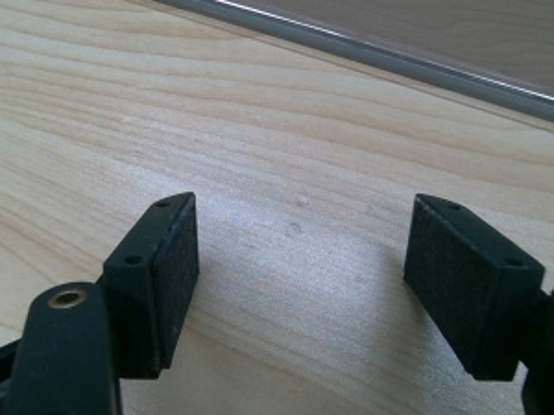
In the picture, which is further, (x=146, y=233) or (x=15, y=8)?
(x=15, y=8)

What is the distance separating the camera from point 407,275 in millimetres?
105

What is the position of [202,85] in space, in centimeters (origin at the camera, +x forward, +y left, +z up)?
(14.0, 2.6, 4.3)

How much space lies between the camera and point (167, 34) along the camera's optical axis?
0.154 m

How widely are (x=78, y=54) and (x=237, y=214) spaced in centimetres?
9.2

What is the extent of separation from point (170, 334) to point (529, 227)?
0.102 meters

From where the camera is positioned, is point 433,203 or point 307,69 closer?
point 433,203

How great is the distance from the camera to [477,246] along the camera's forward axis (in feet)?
0.233

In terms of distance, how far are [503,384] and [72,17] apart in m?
0.190

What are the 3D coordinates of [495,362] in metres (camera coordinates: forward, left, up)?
(0.070, -0.038, -0.027)

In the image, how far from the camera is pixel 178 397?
9.1cm

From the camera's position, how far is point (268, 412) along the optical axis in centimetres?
9.0

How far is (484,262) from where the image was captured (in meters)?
0.068

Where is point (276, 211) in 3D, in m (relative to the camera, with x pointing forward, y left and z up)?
(0.116, 0.000, -0.001)

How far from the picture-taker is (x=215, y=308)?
10.2 centimetres

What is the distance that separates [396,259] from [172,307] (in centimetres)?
6.3

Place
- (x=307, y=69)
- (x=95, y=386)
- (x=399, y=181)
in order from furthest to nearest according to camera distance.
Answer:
1. (x=307, y=69)
2. (x=399, y=181)
3. (x=95, y=386)

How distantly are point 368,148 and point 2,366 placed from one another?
10.7cm

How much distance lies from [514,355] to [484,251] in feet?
0.061

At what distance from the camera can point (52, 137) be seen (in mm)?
128

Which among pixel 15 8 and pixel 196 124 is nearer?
pixel 196 124

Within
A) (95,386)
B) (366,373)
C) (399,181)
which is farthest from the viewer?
(399,181)

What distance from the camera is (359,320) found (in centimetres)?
10.1
